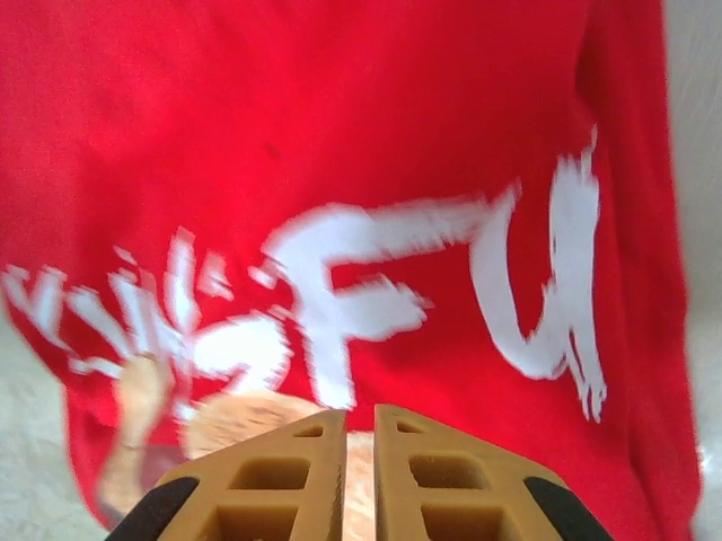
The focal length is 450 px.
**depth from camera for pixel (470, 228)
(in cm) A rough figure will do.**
11 cm

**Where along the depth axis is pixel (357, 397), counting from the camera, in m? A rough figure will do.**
0.13 m

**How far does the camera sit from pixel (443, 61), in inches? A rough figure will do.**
4 in

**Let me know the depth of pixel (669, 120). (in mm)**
96 mm

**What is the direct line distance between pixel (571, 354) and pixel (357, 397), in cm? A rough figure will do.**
6 cm

